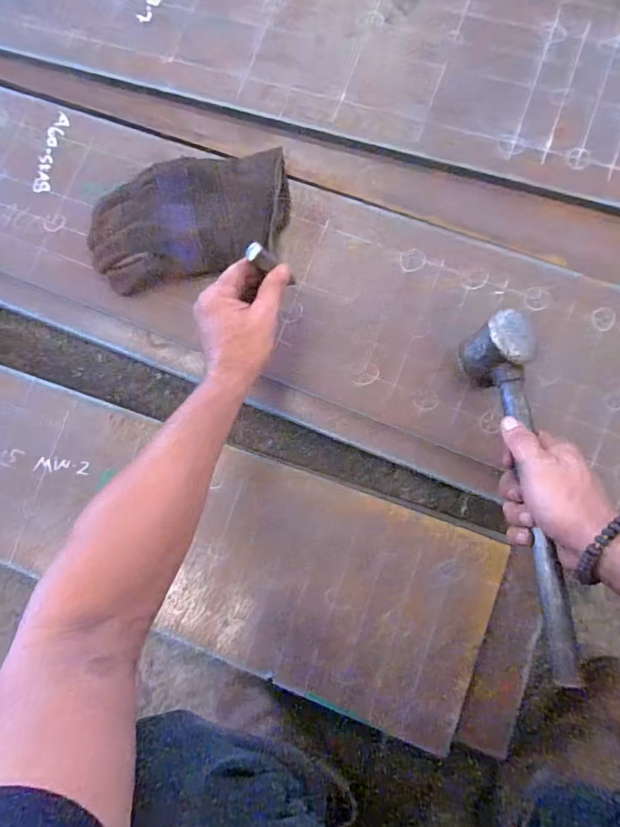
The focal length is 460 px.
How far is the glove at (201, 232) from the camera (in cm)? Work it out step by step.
Edge pixels: (87, 245), (291, 195)
Physical span parallel to the image plane ~ 23.6 cm
Span in the image = sqrt((291 - 87)**2 + (245 - 195)**2) = 210 px
Distance from the camera = focal length * physical span / span in the image = 460 * 23.6 / 210 = 51.7 cm
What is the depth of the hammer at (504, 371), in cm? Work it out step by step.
Edge pixels: (503, 308), (556, 684)
Physical span parallel to the image plane ~ 32.8 cm
Span in the image = sqrt((556 - 503)**2 + (684 - 308)**2) = 380 px
Distance from the camera = focal length * physical span / span in the image = 460 * 32.8 / 380 = 39.7 cm
